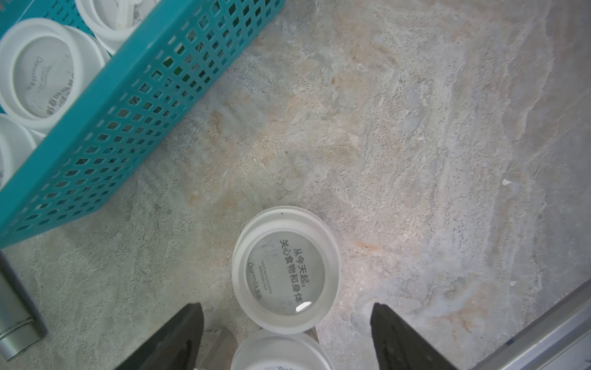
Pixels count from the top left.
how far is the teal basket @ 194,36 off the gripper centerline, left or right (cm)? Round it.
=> Left: 6cm
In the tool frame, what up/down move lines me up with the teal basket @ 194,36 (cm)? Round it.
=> Up: 11cm
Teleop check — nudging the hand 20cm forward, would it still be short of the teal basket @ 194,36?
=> No
